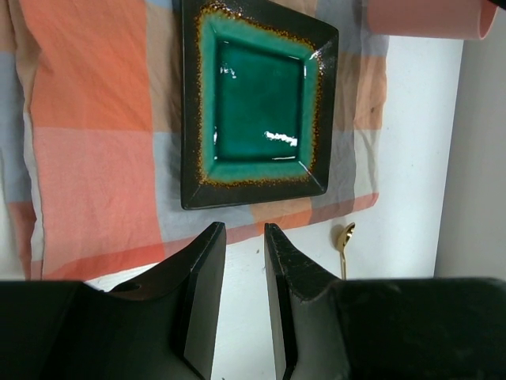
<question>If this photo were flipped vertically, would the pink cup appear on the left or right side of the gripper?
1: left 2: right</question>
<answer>2</answer>
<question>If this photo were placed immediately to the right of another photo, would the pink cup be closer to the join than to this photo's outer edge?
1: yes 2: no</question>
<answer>2</answer>
